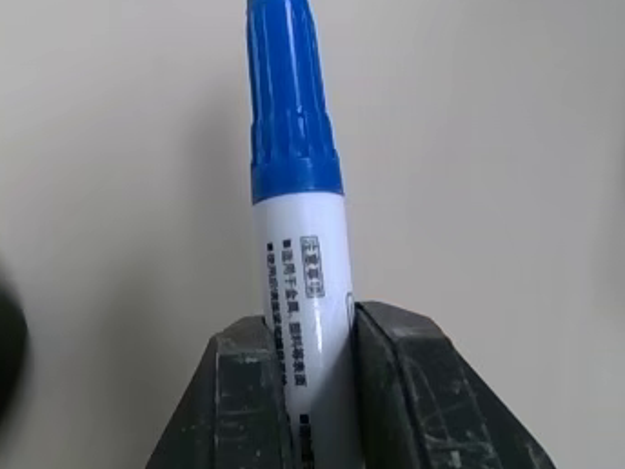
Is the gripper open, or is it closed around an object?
Closed around an object
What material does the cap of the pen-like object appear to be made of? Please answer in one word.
Plastic
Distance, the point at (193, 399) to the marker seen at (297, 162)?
1.5 inches
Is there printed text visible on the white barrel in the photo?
Yes, there is printed text.
